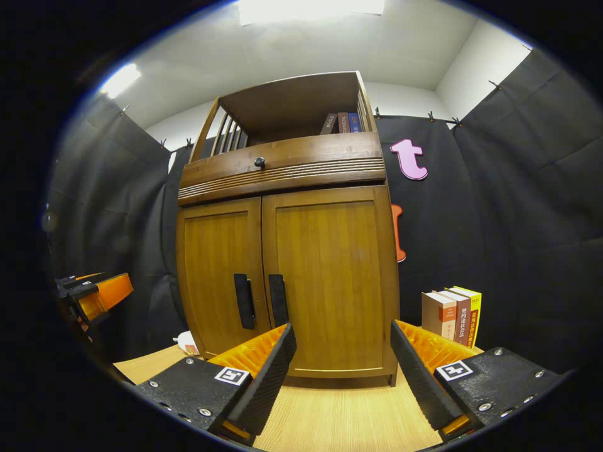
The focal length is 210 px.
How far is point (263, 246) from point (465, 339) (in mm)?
634

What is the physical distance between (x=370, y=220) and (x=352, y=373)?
0.436 meters

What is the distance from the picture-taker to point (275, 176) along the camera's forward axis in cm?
47.6

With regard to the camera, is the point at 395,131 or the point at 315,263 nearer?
the point at 315,263

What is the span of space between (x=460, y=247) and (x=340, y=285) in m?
0.823

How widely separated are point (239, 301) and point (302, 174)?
0.362 meters

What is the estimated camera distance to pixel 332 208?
1.421 ft

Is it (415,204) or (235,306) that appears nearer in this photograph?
(235,306)

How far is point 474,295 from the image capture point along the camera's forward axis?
1.161ft

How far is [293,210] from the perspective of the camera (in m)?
0.457

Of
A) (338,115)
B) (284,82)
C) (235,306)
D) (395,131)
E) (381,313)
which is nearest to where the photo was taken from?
(381,313)

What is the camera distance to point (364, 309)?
15.00 inches

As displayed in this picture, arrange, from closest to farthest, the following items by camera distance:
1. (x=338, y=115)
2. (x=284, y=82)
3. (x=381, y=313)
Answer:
(x=381, y=313) < (x=284, y=82) < (x=338, y=115)

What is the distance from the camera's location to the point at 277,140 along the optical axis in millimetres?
964

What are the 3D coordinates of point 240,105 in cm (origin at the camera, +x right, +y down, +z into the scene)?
(-31.6, -62.5, 74.9)

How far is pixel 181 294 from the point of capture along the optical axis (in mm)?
497

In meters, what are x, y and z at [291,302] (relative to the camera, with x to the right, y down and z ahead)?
(-0.028, 0.195, 0.427)

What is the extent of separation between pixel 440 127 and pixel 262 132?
1.118 meters

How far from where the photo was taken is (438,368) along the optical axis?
2.18 inches

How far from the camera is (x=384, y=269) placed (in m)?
0.384

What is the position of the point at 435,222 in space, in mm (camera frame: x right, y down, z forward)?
(678, -24, 857)

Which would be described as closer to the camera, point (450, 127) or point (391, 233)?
point (391, 233)

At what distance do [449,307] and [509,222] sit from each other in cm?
68.8
